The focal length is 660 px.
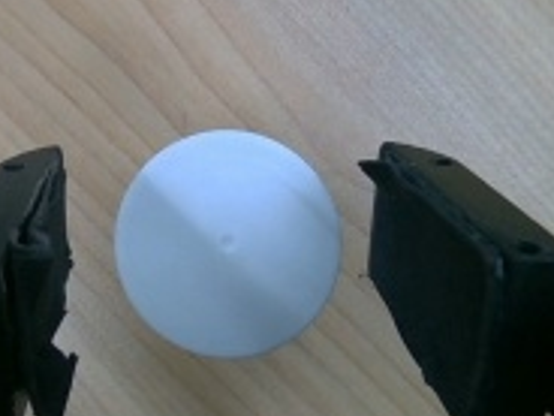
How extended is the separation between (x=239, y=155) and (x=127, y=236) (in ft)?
0.08

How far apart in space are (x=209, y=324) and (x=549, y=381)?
5.4 centimetres

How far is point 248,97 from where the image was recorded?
170 millimetres

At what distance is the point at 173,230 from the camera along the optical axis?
0.11 meters

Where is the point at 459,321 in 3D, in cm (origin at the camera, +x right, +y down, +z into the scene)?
(2.0, 1.3, 8.1)

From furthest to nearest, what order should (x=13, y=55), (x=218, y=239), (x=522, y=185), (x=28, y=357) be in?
(x=522, y=185) > (x=13, y=55) > (x=218, y=239) > (x=28, y=357)

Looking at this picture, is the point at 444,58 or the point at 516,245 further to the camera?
the point at 444,58

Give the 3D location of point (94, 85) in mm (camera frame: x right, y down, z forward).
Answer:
(-47, -32, 164)

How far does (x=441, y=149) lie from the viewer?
178 mm

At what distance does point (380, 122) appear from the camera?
17.6 cm

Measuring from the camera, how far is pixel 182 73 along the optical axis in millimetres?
168

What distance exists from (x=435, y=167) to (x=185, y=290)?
4.5 cm

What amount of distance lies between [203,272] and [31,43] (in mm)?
89

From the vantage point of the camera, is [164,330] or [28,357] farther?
[164,330]

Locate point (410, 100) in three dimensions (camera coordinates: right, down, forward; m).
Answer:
(0.034, -0.028, 0.177)

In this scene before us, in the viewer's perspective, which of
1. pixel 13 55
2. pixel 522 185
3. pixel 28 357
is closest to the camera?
pixel 28 357

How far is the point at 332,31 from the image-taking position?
17.4cm

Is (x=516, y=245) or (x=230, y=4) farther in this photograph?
(x=230, y=4)

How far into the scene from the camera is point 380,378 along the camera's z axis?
0.17 meters

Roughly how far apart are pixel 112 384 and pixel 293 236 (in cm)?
7.7

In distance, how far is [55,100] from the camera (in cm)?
16.3

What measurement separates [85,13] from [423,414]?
0.440ft

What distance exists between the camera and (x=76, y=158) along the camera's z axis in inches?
6.43
